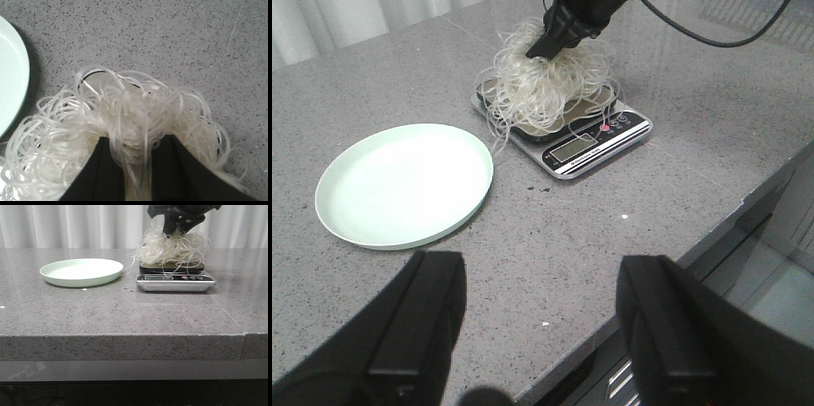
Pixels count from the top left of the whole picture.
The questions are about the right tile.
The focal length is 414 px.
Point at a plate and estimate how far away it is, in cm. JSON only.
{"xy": [403, 187], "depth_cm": 45.2}
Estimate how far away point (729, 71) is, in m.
0.607
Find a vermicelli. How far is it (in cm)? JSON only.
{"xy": [543, 80], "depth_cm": 45.7}
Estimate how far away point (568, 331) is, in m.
0.337
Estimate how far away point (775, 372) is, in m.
0.065
